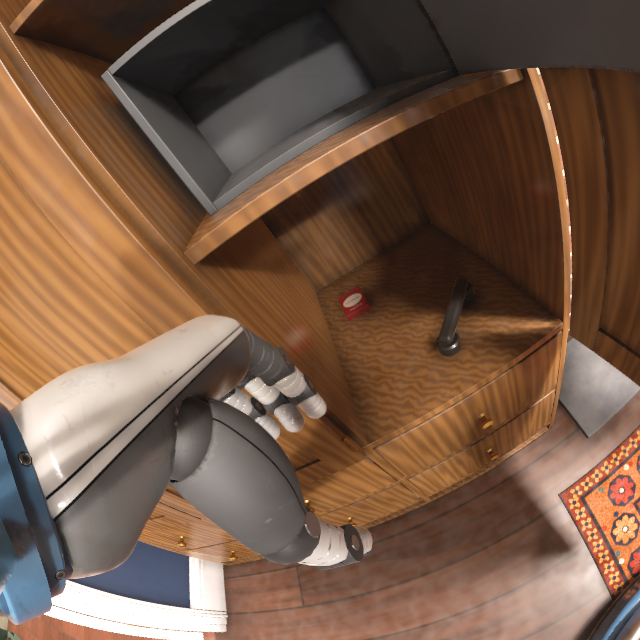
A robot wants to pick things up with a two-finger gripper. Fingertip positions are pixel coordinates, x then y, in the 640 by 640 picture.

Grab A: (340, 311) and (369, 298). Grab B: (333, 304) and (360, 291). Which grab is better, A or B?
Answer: A

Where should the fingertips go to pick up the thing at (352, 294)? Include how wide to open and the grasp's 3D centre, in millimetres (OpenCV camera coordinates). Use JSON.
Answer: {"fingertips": [[341, 312], [369, 295]], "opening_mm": 86, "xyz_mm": [92, -42, 805]}

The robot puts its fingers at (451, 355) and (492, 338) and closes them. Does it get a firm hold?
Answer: No

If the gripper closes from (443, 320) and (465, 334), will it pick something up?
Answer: Yes

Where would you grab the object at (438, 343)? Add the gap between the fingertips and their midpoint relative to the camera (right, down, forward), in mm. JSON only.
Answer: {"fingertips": [[438, 323], [475, 307]], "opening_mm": 83, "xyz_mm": [276, -9, 582]}

